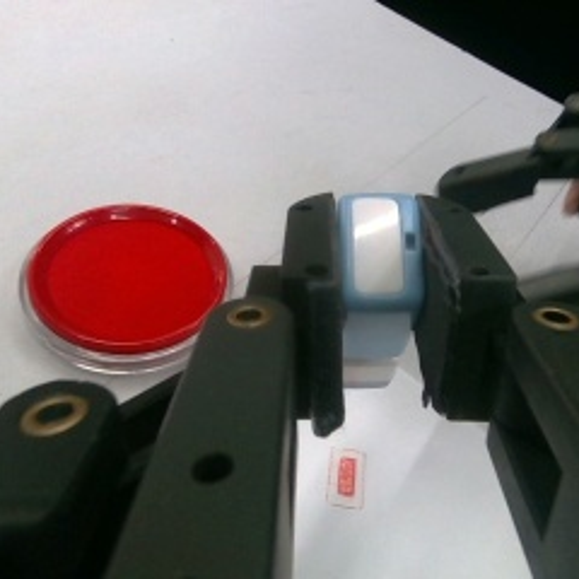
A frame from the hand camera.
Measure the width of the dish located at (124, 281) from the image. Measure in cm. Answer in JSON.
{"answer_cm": 7.4}

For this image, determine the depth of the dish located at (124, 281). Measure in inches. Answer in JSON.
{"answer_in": 8.2}

